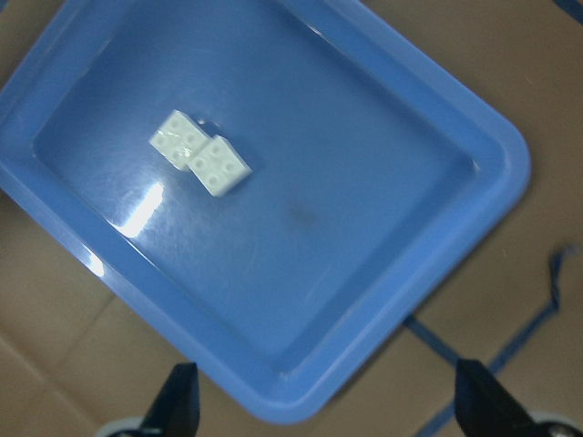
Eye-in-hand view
Question: Give the along-axis distance from the fingertip plane to the block at (217, 166). (in meters) Return JSON.
Answer: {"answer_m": 0.159}

Question: What left-right shift would put the TCP in line with the block at (217, 166) in meters? Return JSON. Use signs: + is right.
Answer: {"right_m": -0.068}

Question: Using the camera on my hand, how far up or down is the block at (217, 166) from where I point in meters? Return JSON. Positive means up.
Answer: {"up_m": 0.079}

